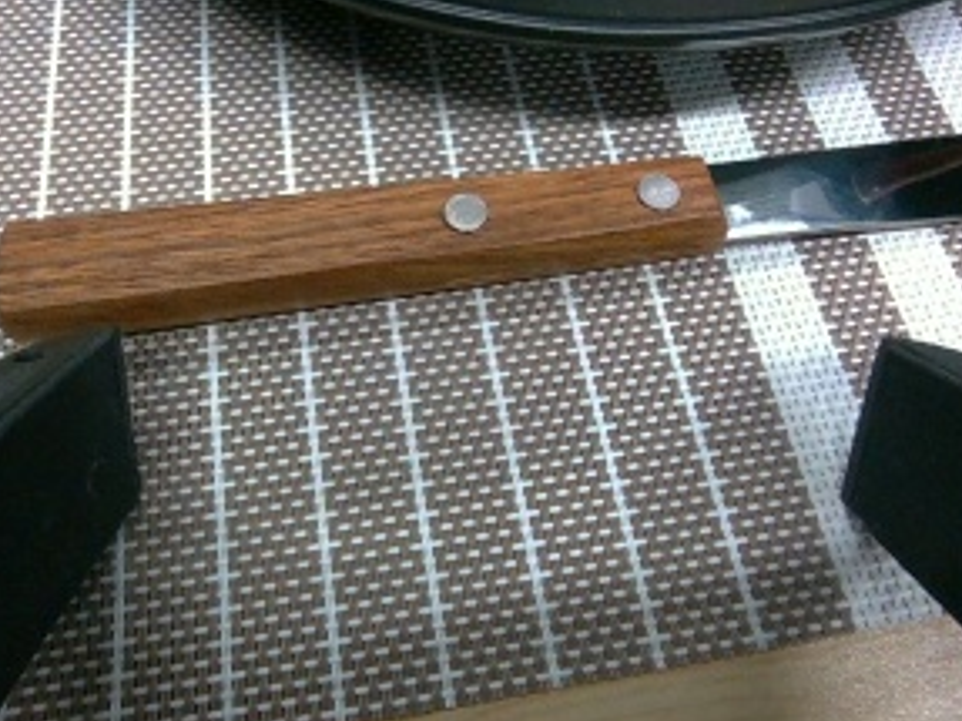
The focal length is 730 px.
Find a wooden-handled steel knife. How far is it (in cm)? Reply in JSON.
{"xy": [367, 243], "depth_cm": 9.6}
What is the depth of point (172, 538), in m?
0.09
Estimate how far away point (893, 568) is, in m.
0.09
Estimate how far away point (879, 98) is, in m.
0.12
